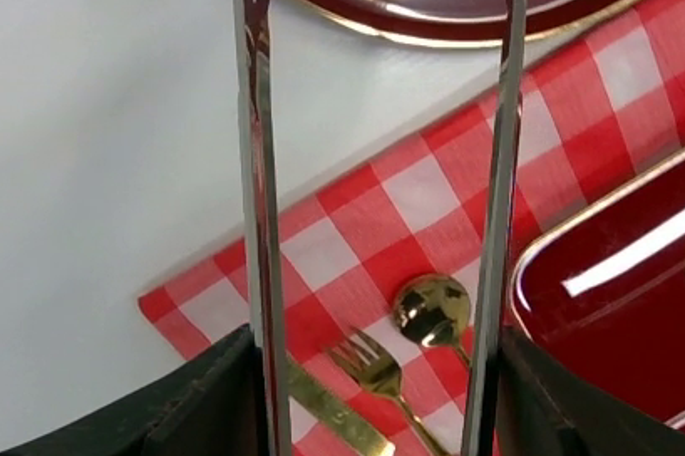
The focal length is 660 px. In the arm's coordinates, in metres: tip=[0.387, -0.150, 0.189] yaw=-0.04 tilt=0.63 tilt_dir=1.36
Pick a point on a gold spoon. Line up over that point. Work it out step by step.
Gold spoon: pixel (429, 310)
Spot straight below the gripper: (344, 204)
Offset right in the image ≈ 0.040 m
Offset up in the image ≈ -0.053 m
Image right, in the arm's axes = (cos(yaw), sin(yaw)) = (cos(-0.04), sin(-0.04)) = (0.999, -0.040)
Image up, in the arm's axes = (-sin(yaw), cos(yaw)) = (0.040, 0.999)
Move = offset right × image right + offset up × image up = 0.040 × (0.999, -0.040) + (-0.053) × (0.040, 0.999) = (0.038, -0.055) m
Target = tip + move = (0.387, -0.150) + (0.038, -0.055) = (0.425, -0.205) m
Length of the move = √(0.038² + (-0.055)²) = 0.067 m
Lined up before the move (within 0.02 m)? 0.067 ≥ 0.02, so no
